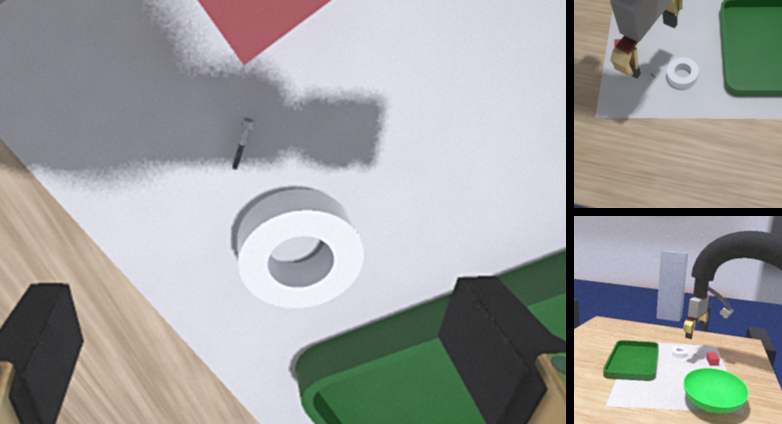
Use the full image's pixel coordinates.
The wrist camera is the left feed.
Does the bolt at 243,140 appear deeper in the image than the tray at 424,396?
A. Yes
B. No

B

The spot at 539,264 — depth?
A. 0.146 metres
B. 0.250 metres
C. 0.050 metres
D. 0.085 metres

B

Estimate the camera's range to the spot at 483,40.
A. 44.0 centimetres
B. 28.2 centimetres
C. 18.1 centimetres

C

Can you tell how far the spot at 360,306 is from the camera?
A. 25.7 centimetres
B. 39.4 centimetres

A

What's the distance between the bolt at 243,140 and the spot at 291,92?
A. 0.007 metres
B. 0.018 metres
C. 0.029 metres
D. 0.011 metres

C

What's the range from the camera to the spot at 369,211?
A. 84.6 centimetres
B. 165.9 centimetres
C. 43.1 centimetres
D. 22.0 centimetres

D

